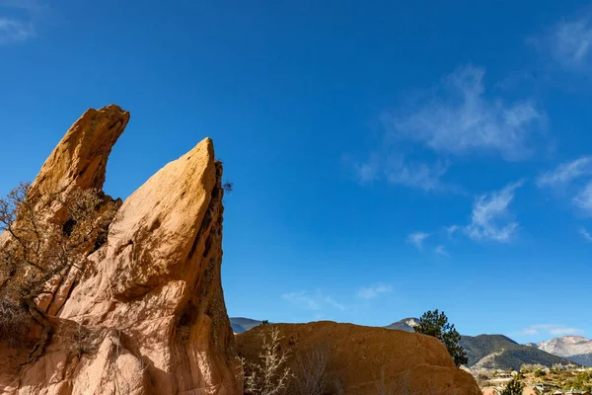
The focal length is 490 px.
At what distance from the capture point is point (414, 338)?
82.4 ft

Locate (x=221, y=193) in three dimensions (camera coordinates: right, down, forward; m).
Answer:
(-3.62, -0.22, 23.70)

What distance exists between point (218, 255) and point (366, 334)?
9.24 m

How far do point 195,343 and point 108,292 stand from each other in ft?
14.8

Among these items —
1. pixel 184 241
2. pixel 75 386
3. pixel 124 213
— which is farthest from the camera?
pixel 124 213

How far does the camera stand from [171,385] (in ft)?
57.2

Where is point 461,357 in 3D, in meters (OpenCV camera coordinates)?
(13.26, 12.86, 39.12)

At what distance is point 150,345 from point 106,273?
14.8 feet

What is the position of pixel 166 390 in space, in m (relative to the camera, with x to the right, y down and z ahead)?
(-4.60, 6.84, 17.30)

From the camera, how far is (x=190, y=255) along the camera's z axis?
66.4 ft

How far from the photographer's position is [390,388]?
22.8 m

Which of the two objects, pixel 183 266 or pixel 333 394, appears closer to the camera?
pixel 183 266

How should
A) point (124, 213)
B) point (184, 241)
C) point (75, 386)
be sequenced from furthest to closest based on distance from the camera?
point (124, 213), point (184, 241), point (75, 386)

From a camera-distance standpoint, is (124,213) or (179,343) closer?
(179,343)

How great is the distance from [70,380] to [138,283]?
4327 millimetres

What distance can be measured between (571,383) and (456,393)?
48.0 meters

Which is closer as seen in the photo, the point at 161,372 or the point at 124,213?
the point at 161,372

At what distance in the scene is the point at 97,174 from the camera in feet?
91.7

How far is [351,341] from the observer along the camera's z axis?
86.4 feet

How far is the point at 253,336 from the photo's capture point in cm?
2852

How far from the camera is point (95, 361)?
16891 millimetres

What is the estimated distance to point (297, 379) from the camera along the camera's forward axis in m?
24.1

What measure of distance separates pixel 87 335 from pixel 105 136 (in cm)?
1420
